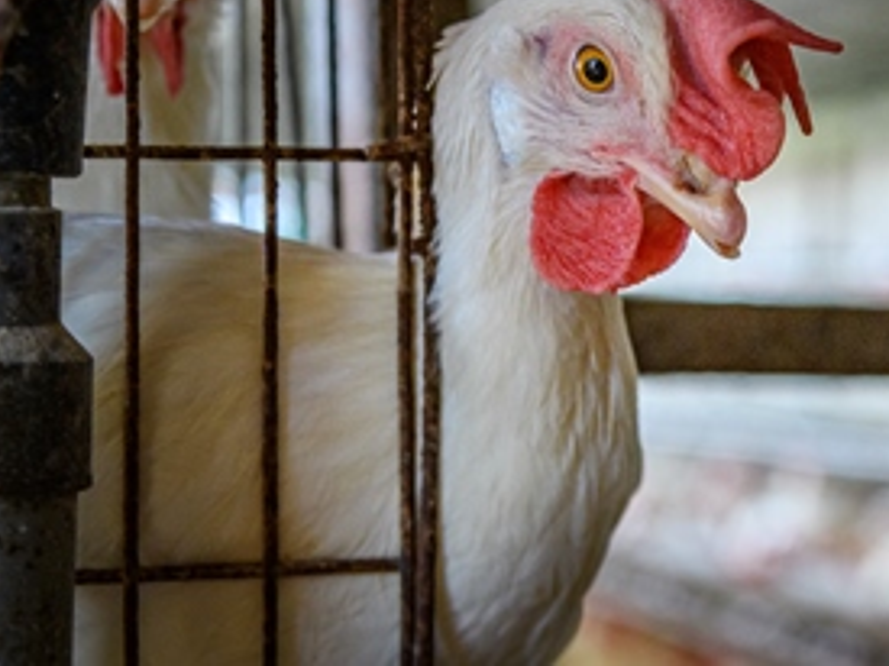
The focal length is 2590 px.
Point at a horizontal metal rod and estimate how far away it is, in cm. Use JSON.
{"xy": [263, 153], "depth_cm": 58.0}
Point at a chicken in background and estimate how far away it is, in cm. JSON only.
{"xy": [166, 11], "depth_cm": 84.7}
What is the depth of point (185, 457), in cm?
60.3
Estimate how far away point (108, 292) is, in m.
0.620
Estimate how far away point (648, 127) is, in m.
0.606
